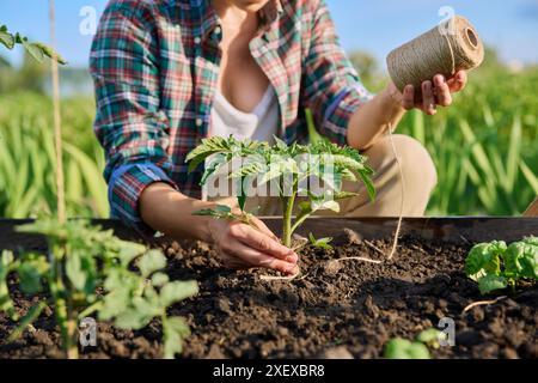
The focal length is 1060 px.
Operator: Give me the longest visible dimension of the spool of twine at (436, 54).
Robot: about 0.16 m
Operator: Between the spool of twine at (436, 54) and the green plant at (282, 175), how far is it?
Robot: about 0.33 m
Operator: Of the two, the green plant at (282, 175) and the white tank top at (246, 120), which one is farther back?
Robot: the white tank top
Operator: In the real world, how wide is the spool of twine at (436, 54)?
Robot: about 0.08 m
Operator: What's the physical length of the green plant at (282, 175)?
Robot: about 0.27 m
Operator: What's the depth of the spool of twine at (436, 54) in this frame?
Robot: about 1.74 m
